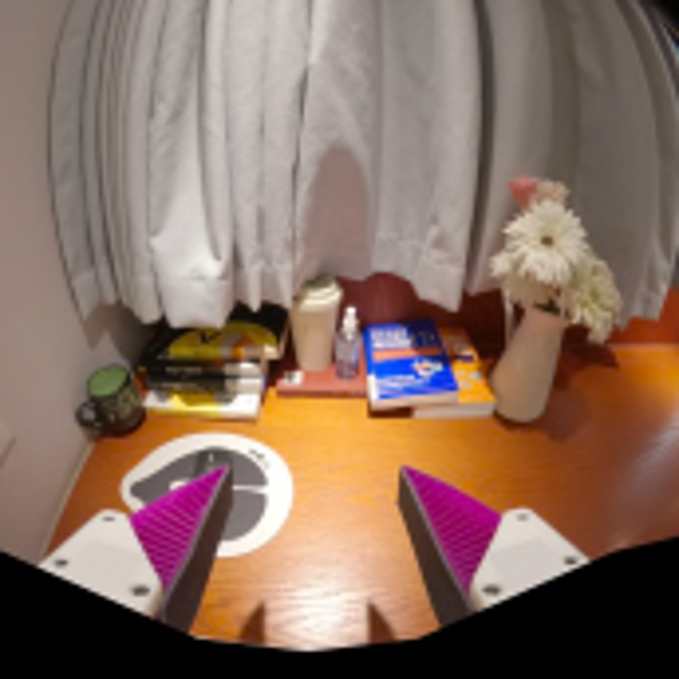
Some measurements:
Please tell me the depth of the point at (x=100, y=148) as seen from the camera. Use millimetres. Around 340 mm.
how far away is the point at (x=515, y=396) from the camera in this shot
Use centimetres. Around 53.2 cm.
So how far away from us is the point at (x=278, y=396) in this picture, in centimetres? Around 60.1 cm.
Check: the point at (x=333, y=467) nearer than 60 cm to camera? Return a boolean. True
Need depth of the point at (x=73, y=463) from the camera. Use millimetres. Around 413 mm.
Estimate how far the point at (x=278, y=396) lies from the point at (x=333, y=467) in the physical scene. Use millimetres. Around 177 mm.
